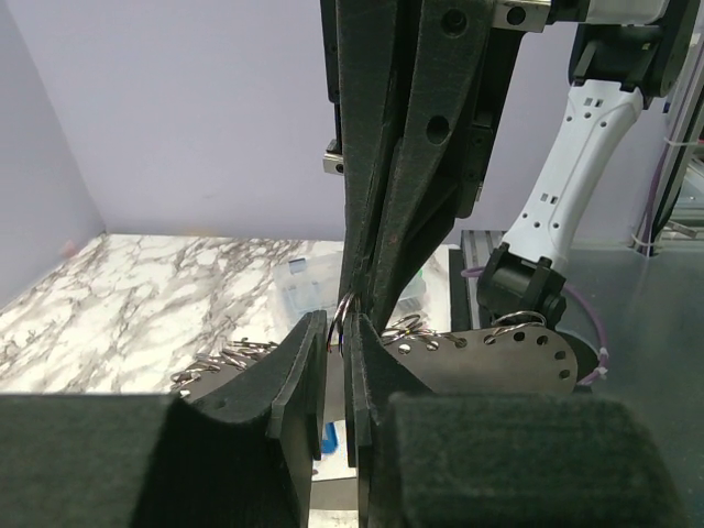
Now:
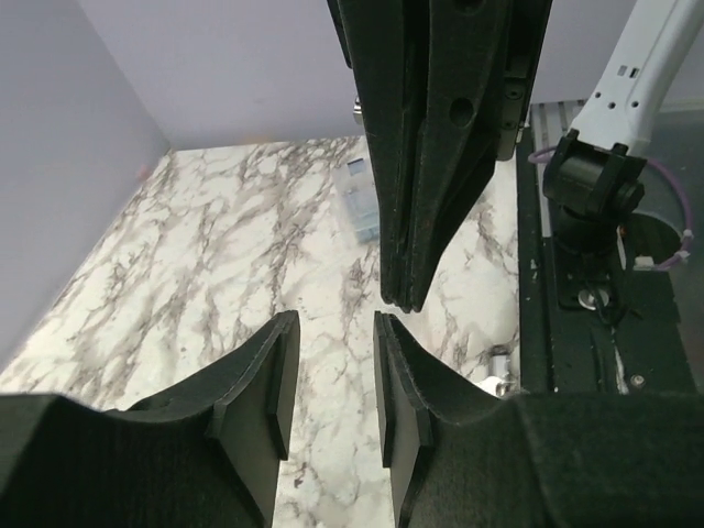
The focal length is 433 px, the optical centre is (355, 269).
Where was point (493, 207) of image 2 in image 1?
[428, 316]
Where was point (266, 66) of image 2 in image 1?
[221, 165]
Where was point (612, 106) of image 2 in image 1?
[537, 225]
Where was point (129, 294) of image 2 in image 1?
[16, 376]
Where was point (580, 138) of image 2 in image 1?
[510, 250]
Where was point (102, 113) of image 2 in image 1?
[38, 184]
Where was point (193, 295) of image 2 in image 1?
[96, 382]
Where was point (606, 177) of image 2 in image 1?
[534, 286]
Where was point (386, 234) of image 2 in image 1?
moved
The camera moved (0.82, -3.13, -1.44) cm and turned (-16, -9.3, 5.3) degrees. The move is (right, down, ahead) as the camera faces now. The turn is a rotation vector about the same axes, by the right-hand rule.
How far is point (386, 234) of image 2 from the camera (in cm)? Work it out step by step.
Same point in image 1: it moved, so can't triangulate
Depth by eye ≈ 16.9 cm
